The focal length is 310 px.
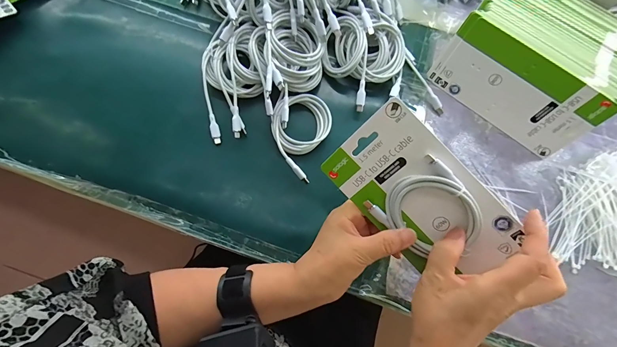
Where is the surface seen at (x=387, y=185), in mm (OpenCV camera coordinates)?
(75, 11, 296)

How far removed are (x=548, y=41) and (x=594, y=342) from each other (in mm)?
346

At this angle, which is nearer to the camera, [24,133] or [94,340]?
[94,340]

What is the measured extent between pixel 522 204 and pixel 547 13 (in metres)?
0.231

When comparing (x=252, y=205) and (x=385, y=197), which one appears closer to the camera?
(x=385, y=197)

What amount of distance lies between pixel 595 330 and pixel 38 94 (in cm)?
77.6

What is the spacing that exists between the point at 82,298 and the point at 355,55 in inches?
15.95

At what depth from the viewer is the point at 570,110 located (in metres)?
0.362

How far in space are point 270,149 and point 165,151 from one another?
0.142 meters

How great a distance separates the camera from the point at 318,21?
1.320 feet

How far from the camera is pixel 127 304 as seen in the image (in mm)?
284

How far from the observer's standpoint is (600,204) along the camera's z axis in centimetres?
37.8

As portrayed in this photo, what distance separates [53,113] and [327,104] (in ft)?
1.280

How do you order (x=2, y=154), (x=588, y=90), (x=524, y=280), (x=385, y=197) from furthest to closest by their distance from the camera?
(x=2, y=154), (x=588, y=90), (x=385, y=197), (x=524, y=280)

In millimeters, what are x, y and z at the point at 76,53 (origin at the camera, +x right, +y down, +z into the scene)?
(-325, -169, 435)

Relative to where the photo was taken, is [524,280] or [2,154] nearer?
[524,280]

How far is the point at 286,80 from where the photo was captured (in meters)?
0.403

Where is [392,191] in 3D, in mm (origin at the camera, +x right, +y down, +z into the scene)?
(78, 17, 289)

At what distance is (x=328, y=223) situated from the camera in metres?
0.314

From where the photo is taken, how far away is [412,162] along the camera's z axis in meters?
0.281

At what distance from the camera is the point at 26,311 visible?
230 mm

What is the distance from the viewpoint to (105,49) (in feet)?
1.447

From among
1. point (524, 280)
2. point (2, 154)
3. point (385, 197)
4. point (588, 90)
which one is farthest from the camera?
point (2, 154)
